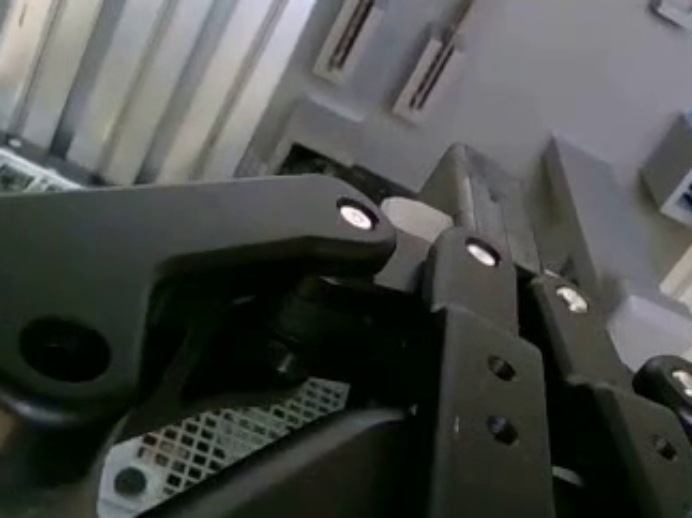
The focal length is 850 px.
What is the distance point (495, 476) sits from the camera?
0.079 meters

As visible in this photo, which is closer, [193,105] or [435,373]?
[435,373]

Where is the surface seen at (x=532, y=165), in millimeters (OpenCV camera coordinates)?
(84, -42, 374)

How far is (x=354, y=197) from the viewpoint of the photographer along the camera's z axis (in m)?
0.115

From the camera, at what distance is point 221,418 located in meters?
0.321

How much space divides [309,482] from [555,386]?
4.1 centimetres

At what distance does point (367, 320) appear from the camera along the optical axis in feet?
0.365

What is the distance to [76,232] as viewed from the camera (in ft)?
0.280

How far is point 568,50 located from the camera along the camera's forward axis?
34.4cm

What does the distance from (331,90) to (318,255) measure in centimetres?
27.1

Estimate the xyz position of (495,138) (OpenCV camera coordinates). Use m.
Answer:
(0.066, -0.053, 0.368)

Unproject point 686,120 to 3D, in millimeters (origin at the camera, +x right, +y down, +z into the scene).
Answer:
(146, -59, 348)

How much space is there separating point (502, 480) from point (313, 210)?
1.72 inches

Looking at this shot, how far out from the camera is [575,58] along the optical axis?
1.135ft

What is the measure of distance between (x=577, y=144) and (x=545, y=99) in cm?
2.6

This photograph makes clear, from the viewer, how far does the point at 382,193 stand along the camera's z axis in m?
0.351

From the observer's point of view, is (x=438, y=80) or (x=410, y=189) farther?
(x=410, y=189)

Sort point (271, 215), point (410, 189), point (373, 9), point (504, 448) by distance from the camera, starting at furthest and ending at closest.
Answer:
point (410, 189) > point (373, 9) > point (271, 215) > point (504, 448)

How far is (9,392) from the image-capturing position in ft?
0.217

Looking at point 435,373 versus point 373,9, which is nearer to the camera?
point 435,373

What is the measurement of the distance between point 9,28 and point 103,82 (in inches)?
1.68

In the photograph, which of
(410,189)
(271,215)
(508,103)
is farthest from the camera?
(410,189)

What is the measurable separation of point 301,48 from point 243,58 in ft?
0.085
